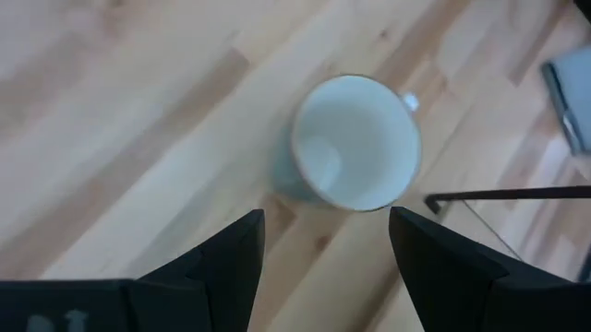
pixel <78, 172> depth (from camera) (inches): 9.7
depth at pixel <214, 130> (inches): 11.3
range to pixel <183, 115> (inches): 11.0
pixel <356, 43> depth value (inches): 13.6
pixel <168, 95> depth (inches): 10.9
direct distance pixel <78, 172>–pixel <214, 130> (inches): 4.6
lens-to-pixel <66, 254> distance (inches): 9.4
pixel <409, 290> camera range (inches): 3.6
